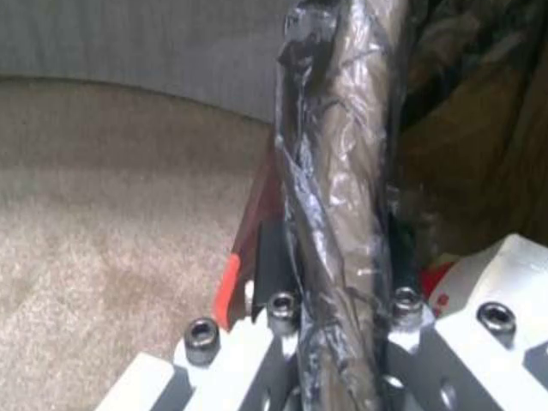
pixel (229,211) vs pixel (103,321) nearer ... pixel (103,321)
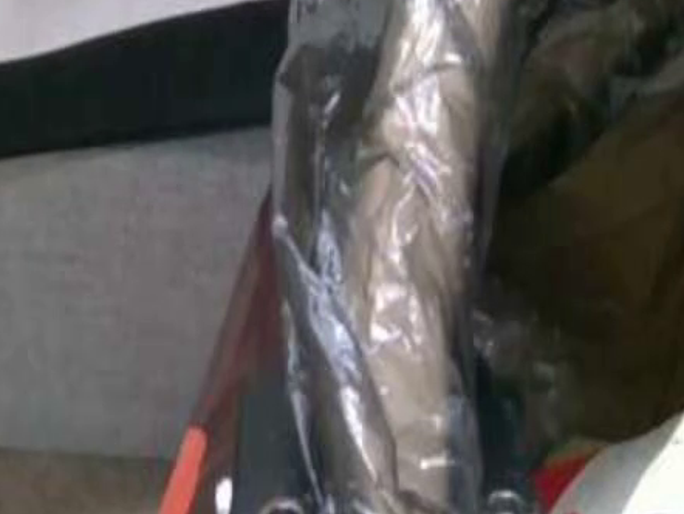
pixel (438,231) vs pixel (6,299) nearer ... pixel (438,231)
